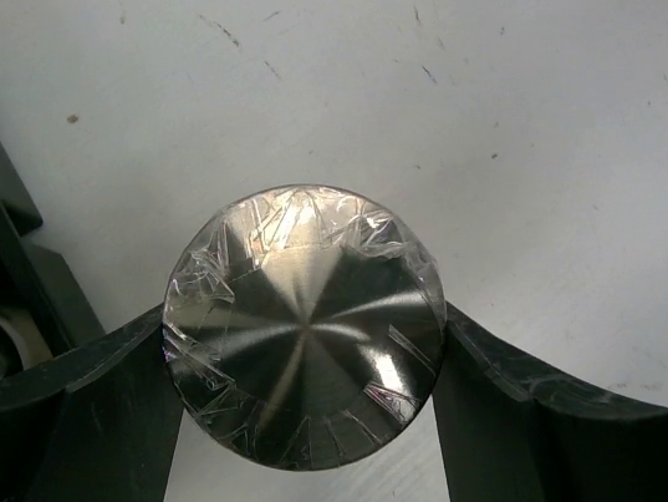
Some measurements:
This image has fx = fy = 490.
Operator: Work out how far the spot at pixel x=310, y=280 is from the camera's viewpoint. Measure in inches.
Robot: Looks like 4.4 in.
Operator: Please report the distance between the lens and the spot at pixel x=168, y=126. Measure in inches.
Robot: Approximately 12.0 in.
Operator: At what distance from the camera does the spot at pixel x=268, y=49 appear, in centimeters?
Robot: That's 31.9 cm.
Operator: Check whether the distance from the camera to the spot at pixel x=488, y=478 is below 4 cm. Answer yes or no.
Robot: No
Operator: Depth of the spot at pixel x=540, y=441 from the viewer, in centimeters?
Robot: 6.9 cm from the camera.
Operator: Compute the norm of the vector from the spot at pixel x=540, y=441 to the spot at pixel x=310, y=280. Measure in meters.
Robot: Looks like 0.059 m.
